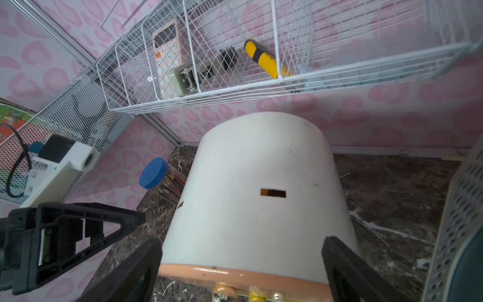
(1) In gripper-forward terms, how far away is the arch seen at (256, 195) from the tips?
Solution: Around 5.6 centimetres to go.
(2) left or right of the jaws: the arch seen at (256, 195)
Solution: Pretty sure it's right.
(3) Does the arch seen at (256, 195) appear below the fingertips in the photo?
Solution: No.
